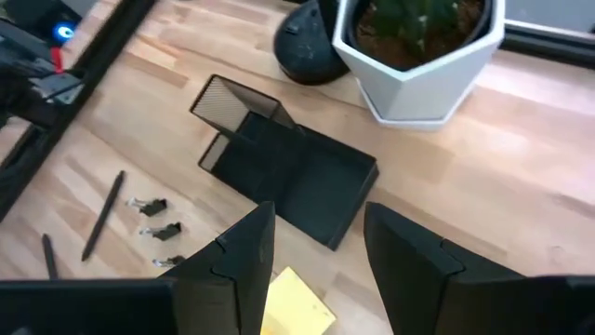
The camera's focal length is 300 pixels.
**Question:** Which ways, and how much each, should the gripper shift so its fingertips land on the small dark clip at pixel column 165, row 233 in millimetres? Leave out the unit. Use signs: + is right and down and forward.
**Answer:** (-185, 172, 251)

